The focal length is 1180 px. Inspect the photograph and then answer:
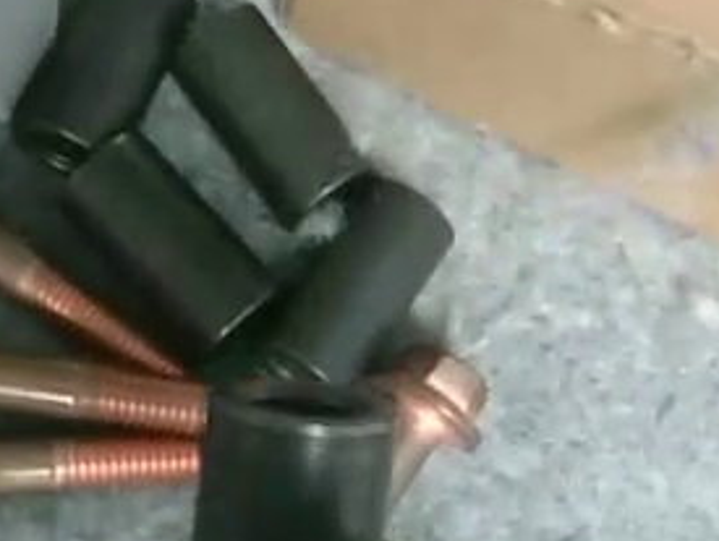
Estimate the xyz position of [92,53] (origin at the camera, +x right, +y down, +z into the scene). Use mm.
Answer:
(-41, -33, 185)

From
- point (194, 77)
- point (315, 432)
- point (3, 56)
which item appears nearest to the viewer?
point (315, 432)

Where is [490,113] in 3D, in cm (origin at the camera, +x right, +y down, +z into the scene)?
(2.2, -2.6, 19.9)

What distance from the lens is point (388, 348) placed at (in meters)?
0.193

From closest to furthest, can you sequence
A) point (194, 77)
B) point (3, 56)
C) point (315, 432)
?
1. point (315, 432)
2. point (3, 56)
3. point (194, 77)

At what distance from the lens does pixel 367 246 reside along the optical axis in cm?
18.3

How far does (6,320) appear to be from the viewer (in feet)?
0.605

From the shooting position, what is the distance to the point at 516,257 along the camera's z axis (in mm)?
204

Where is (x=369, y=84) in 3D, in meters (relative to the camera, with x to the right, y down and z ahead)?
(0.002, -0.032, 0.207)

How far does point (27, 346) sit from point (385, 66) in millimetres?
74

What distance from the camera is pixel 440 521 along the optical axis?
7.38 inches

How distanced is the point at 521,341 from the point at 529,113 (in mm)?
38

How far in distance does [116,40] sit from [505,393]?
84 mm

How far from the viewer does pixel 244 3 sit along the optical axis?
197 millimetres

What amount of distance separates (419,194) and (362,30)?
2.8 centimetres

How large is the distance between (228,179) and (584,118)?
0.192 ft

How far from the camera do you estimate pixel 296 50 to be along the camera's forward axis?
0.207m

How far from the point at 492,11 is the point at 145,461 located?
0.083 m

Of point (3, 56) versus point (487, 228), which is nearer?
point (3, 56)

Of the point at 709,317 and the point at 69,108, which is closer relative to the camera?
the point at 69,108

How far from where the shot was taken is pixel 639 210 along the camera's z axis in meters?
0.209

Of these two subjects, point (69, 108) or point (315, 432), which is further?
point (69, 108)

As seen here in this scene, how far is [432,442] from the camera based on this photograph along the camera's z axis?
0.181m
